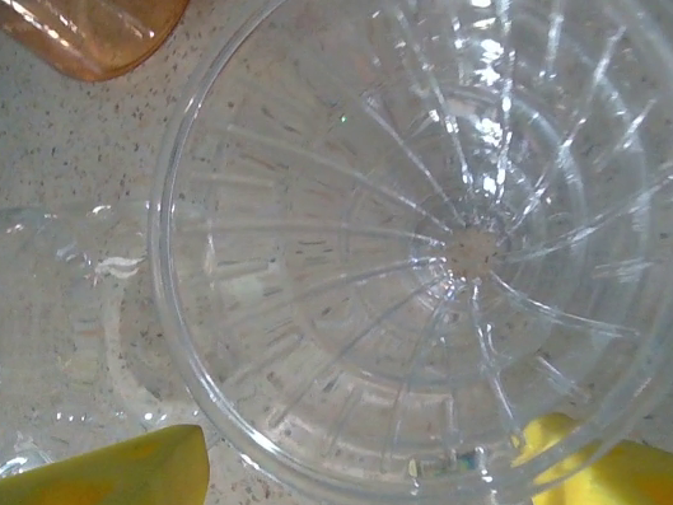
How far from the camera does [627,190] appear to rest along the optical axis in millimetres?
141

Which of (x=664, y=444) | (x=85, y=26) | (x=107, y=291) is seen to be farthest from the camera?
(x=107, y=291)

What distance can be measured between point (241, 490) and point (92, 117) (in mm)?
188

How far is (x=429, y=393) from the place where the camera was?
156 mm

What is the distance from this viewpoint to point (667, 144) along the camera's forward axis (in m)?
0.137

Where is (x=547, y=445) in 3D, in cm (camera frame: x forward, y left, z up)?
(8.1, -3.6, -3.3)

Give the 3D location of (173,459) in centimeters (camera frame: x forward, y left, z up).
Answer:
(7.9, 2.6, -3.3)

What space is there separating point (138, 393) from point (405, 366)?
0.416 feet

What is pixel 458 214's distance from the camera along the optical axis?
15.8 centimetres

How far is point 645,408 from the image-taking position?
0.133m

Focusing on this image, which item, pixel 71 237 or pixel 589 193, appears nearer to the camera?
pixel 589 193

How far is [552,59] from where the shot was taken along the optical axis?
147 millimetres

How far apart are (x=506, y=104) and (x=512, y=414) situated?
0.094 m

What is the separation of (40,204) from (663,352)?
28.1 centimetres

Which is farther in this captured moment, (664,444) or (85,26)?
(85,26)

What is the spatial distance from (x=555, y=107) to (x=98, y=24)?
184mm

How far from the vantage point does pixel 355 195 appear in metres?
0.167

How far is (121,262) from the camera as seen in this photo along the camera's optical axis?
23.2cm

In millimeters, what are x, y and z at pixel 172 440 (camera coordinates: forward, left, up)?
(82, 27, -31)

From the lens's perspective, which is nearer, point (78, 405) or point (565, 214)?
point (565, 214)

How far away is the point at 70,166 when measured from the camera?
254 millimetres

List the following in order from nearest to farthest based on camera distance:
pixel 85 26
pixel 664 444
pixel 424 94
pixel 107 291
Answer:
pixel 664 444 < pixel 424 94 < pixel 85 26 < pixel 107 291

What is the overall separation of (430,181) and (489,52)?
43mm
